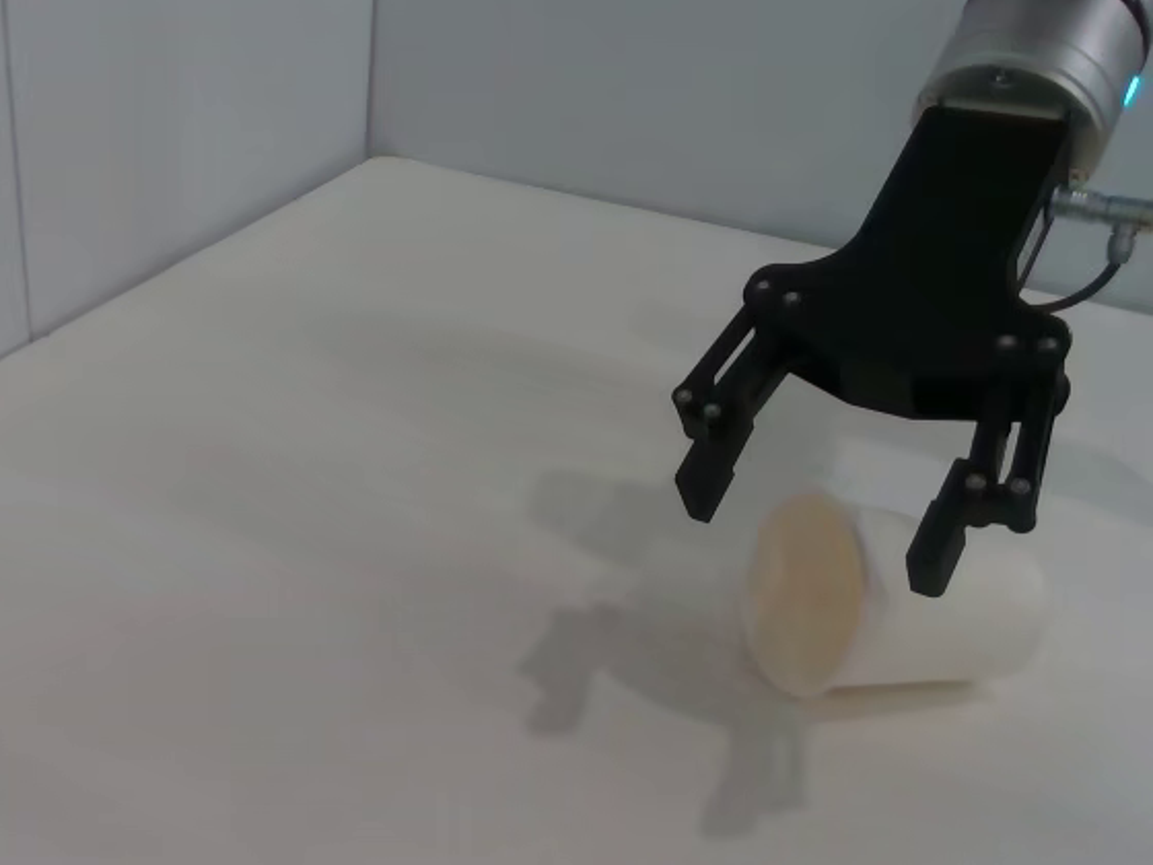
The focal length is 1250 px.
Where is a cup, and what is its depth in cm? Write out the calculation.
Location: (925, 623)
Edges: (745, 576), (1028, 658)
Size in pixels = √((1028 - 745)² + (658 - 576)²) = 295 px
Physical size ≈ 10.4 cm
Distance = focal length · physical size / size in pixels = 1250 · 10.4 / 295 = 44.1 cm
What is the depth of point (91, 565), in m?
0.464
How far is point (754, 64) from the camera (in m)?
0.835
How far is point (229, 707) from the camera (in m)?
0.407
